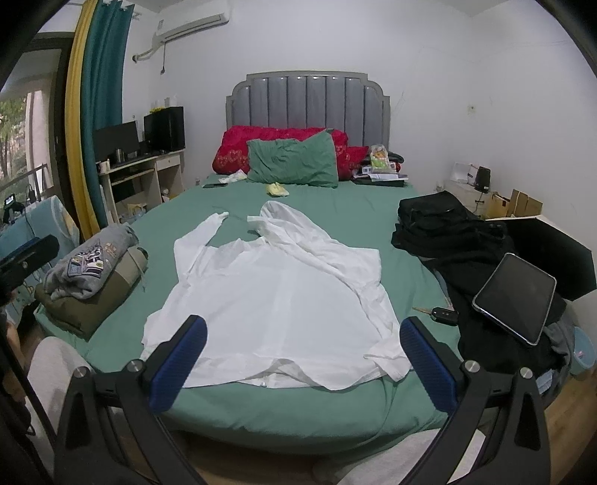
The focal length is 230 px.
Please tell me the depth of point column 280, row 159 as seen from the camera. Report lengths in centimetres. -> About 144.5 centimetres.
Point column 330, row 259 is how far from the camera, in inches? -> Looks like 24.1 inches.
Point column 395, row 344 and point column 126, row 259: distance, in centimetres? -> About 68.8 centimetres.
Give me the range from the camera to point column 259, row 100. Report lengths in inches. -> It's 71.2 inches away.
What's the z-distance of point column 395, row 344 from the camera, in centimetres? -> Close to 36.4 centimetres.
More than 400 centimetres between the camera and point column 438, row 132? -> no
